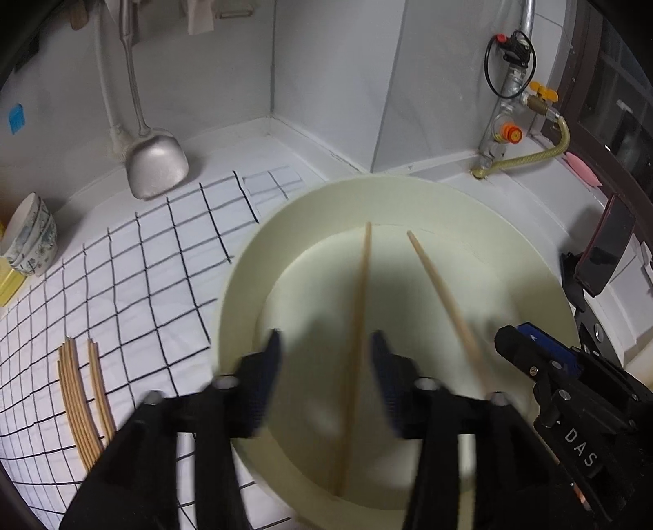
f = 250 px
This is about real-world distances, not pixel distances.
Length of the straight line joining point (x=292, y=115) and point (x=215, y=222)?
23.3 cm.
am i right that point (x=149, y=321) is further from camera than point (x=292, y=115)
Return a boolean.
False
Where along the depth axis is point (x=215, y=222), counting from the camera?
26.4 cm.
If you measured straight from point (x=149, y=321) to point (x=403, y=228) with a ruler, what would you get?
27.0 cm.
